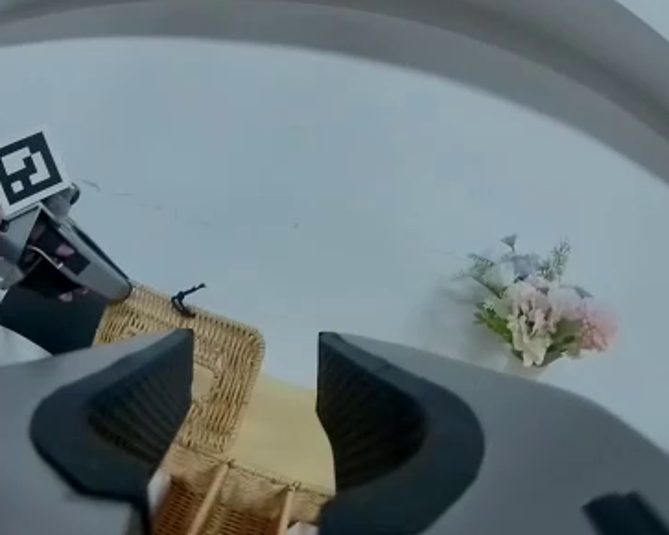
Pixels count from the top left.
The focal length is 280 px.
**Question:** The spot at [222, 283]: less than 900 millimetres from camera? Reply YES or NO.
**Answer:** YES.

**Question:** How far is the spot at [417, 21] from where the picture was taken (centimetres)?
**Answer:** 36.8 centimetres or so.

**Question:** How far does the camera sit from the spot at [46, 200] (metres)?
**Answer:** Somewhere near 0.149 metres.

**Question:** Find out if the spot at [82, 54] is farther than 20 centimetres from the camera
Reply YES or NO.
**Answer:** YES.

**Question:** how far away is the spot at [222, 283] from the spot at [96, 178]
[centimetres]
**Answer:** About 35.6 centimetres.

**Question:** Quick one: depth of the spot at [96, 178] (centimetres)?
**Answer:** 41.5 centimetres from the camera.

